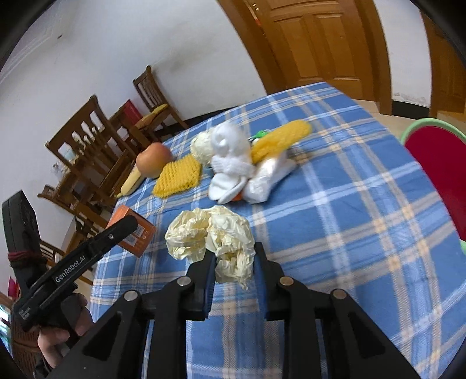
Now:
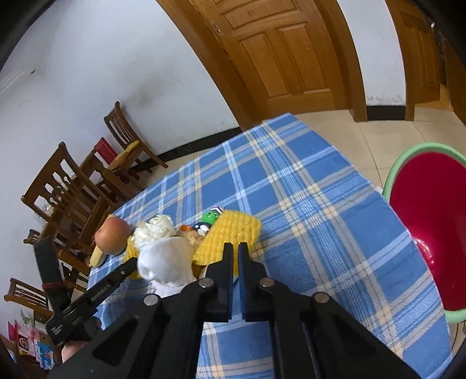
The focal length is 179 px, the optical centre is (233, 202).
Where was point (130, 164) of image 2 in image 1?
[155, 126]
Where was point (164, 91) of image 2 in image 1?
[199, 59]
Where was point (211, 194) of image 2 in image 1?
[258, 127]
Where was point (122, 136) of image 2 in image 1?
[150, 99]
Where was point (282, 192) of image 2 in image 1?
[320, 126]
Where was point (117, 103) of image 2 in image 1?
[148, 67]
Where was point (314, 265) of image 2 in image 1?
[349, 169]
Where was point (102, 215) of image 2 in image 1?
[124, 170]
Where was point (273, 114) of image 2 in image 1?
hidden
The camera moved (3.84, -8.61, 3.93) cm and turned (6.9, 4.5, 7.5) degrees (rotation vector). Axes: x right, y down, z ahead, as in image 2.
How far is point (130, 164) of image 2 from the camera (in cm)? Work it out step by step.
Match in image 1: (155, 126)
Lens distortion: too large to triangulate
Estimated depth ≈ 144.5 cm
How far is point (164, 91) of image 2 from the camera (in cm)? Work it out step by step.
Match in image 1: (199, 59)
Lens distortion: too large to triangulate
Estimated depth ≈ 116.1 cm
